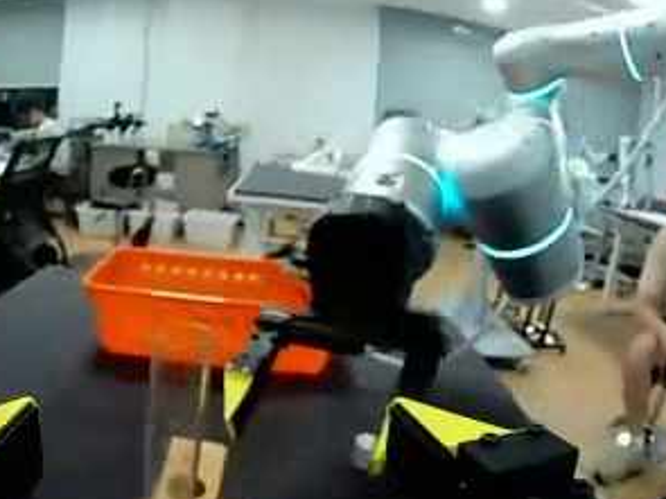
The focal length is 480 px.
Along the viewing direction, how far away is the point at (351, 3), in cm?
approx. 495.0 centimeters

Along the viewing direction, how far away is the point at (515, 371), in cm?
approx. 230.7 centimeters

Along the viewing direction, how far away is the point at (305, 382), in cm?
approx. 52.6 centimeters

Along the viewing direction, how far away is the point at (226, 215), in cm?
approx. 381.7 centimeters

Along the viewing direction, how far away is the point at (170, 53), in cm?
approx. 477.3 centimeters

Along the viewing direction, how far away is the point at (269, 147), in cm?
approx. 519.3 centimeters

